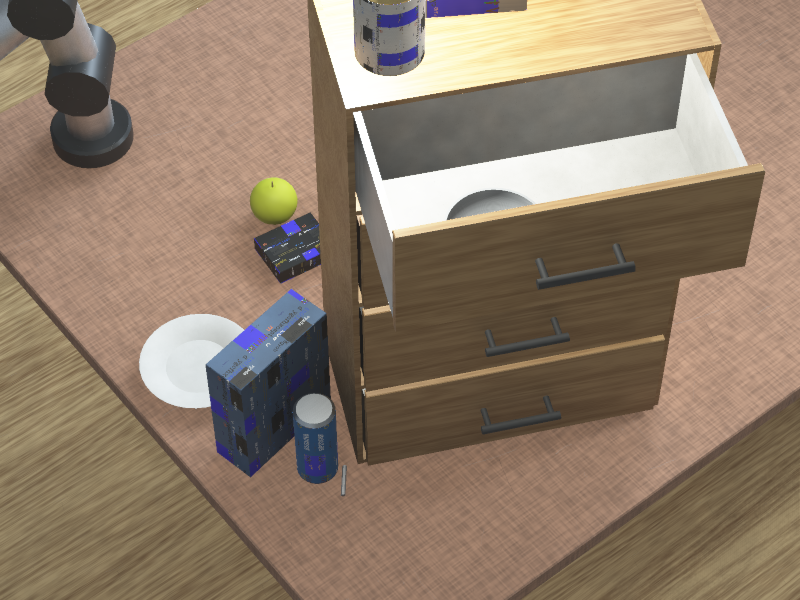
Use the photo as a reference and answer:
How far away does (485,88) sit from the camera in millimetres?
2063

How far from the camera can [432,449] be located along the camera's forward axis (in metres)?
2.554

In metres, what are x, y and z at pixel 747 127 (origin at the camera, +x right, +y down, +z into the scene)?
(0.510, -0.253, 2.921)

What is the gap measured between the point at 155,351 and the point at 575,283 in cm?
78.1

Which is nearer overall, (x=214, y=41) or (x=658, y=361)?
(x=658, y=361)

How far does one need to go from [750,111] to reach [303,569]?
3.291 ft

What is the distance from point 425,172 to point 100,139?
0.811m

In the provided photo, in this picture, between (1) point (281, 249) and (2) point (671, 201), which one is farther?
(1) point (281, 249)

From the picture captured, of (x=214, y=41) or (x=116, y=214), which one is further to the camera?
(x=214, y=41)

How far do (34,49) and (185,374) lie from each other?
154.5 cm

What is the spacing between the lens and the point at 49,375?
11.488ft

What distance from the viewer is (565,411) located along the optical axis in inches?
100.69

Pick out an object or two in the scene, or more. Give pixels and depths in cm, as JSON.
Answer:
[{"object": "box", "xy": [267, 380], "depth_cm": 243.9}, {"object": "plate", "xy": [184, 357], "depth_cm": 266.1}]

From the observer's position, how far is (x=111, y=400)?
346.8 centimetres

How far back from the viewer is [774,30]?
3.045 metres

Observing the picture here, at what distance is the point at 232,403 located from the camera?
8.000 feet

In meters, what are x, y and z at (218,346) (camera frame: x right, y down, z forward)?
(-0.244, 0.062, 2.673)

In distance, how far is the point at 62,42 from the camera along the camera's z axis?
2704 mm
